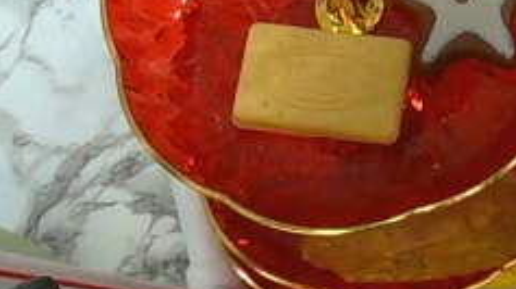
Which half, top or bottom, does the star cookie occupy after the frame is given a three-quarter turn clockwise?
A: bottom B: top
B
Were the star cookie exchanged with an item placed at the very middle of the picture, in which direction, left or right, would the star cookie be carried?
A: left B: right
A
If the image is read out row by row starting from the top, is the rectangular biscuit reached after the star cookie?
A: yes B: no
A
